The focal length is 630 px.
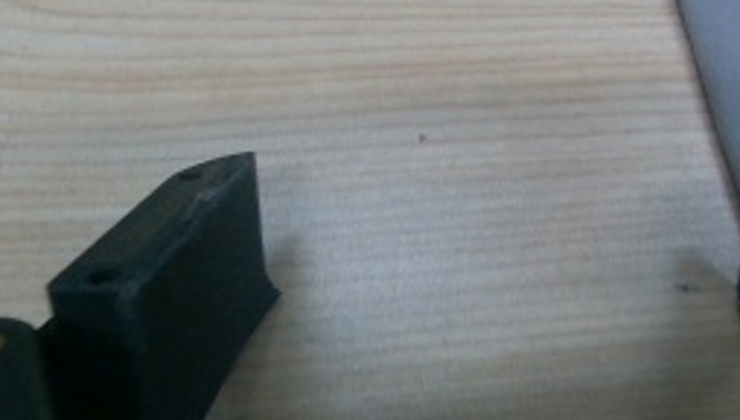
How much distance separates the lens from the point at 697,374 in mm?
92

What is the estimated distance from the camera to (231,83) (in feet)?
0.406

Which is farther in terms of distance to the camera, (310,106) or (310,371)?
(310,106)

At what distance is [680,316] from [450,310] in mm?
37

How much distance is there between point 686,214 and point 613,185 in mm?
13

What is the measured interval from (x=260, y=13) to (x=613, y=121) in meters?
0.073

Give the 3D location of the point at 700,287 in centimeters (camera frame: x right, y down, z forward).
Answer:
(5.4, 1.3, 9.8)

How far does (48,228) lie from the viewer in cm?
11.5

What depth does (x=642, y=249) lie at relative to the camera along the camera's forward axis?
0.333 ft

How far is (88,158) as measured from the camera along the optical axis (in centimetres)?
12.0

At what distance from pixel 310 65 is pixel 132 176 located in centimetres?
3.8

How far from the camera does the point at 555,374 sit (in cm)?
9.5

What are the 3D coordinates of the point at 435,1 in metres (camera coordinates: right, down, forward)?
(0.014, -0.043, 0.127)

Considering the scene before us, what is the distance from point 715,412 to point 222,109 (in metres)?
0.098

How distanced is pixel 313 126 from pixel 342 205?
0.056 feet

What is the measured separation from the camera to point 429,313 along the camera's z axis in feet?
0.330

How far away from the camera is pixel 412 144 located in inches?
4.47

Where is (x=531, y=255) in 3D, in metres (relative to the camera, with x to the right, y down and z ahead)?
(0.027, 0.007, 0.103)

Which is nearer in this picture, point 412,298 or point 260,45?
point 412,298

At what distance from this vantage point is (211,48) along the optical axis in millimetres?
128
